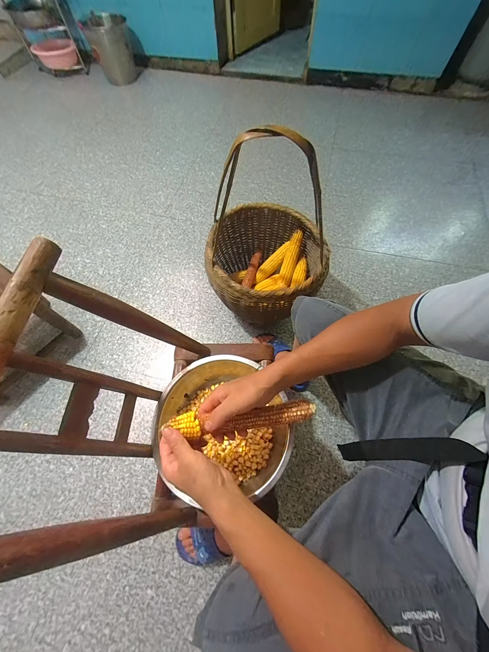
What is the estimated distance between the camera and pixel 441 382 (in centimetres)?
41.3

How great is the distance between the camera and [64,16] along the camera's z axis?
58.07 inches

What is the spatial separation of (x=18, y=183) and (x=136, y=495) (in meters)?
1.635

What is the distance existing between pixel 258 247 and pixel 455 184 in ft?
4.005

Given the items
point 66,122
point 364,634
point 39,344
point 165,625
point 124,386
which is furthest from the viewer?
point 66,122

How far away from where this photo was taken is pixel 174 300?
1031 mm

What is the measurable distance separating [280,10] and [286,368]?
2599 millimetres

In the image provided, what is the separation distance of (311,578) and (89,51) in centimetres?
275.6

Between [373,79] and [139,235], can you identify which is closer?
[139,235]

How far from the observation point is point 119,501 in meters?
0.744

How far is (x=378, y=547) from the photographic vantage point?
34.7cm

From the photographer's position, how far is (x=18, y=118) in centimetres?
157.0

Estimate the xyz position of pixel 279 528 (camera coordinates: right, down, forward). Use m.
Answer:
(0.047, 0.270, 0.323)

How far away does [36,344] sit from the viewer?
37.98 inches

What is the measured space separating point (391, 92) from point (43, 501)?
2.837 meters

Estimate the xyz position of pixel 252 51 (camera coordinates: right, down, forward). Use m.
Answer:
(0.056, -1.868, 1.647)

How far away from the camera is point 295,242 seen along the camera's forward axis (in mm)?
879

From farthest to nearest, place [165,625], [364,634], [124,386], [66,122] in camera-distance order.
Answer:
[66,122], [165,625], [124,386], [364,634]

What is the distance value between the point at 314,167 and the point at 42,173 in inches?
62.24

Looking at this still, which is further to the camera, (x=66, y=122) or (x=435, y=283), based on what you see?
(x=66, y=122)

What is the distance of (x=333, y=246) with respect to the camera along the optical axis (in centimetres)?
114.1

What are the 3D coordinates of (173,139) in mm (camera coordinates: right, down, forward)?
(-425, -1117, 1450)

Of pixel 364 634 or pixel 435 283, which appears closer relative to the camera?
pixel 364 634
